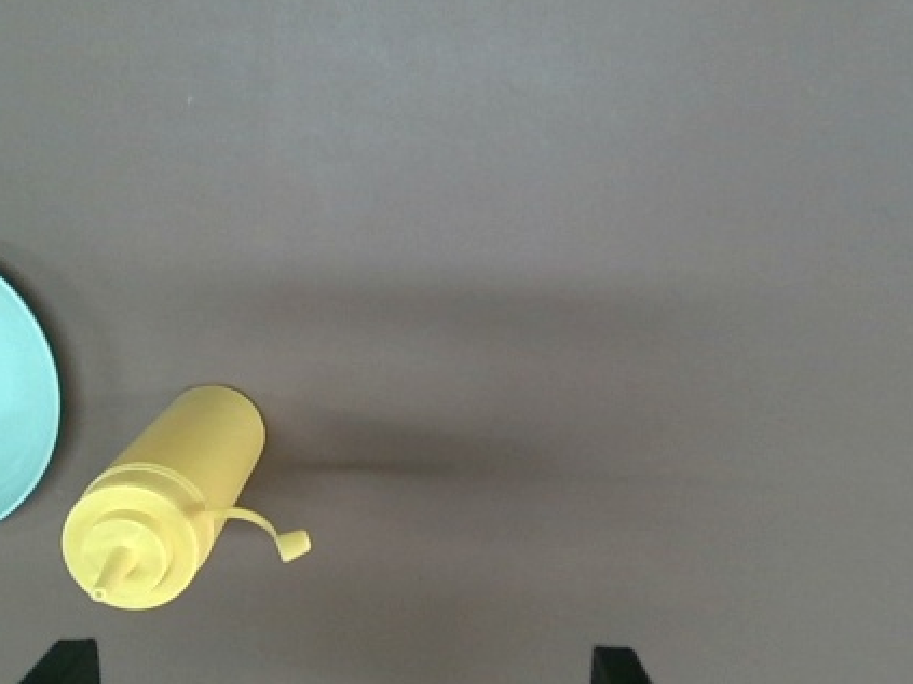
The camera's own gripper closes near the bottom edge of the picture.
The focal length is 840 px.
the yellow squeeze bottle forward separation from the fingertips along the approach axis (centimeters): 19
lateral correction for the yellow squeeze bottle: left
